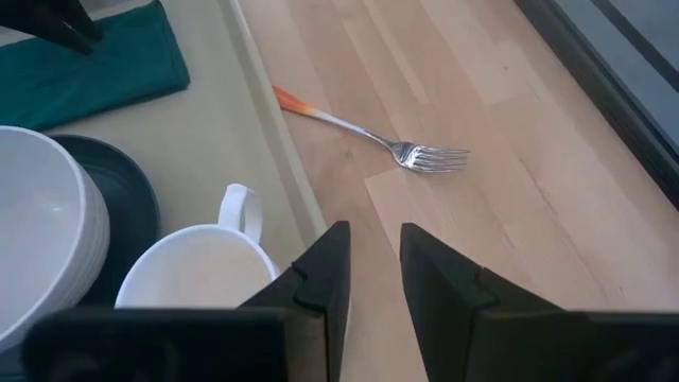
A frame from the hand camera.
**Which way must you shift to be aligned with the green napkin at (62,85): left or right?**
left

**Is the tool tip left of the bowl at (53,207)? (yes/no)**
no

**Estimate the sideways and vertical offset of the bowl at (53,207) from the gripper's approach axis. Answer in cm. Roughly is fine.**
left by 24cm, then down by 5cm

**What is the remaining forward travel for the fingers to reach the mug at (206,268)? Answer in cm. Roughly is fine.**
7cm

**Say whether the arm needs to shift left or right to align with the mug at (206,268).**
left

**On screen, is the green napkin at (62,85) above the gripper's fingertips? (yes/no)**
yes

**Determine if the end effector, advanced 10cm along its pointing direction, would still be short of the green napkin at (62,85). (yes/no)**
yes

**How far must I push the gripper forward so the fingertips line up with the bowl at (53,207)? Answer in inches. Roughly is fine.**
6in

